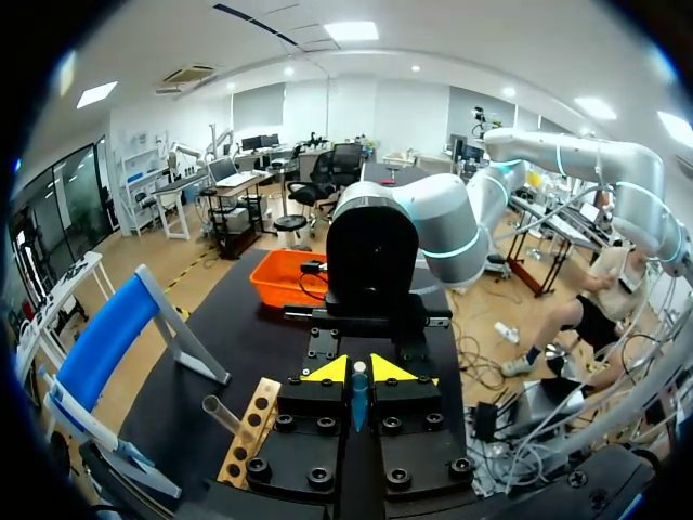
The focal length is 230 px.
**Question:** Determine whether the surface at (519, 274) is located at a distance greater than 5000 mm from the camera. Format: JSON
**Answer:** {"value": false}

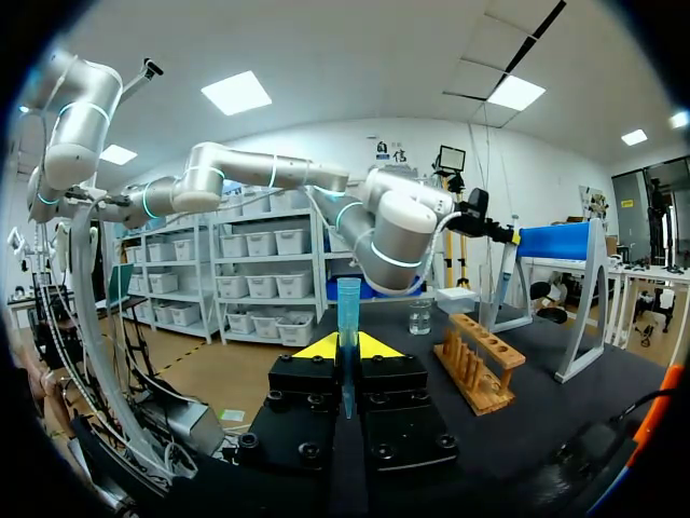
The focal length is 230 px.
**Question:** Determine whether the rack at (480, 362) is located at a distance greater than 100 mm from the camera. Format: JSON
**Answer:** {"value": true}

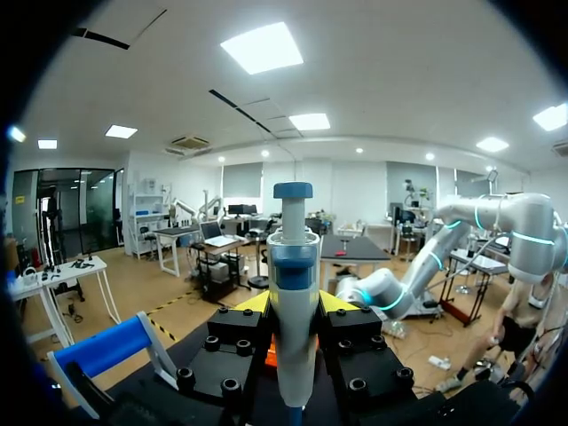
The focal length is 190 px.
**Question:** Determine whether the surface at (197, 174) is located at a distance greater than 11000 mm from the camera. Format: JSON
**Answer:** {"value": false}

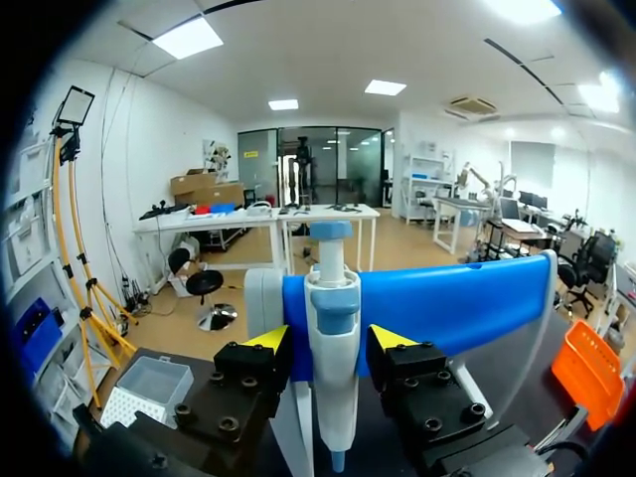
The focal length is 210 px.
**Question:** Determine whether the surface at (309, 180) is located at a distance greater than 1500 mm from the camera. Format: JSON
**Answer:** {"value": true}

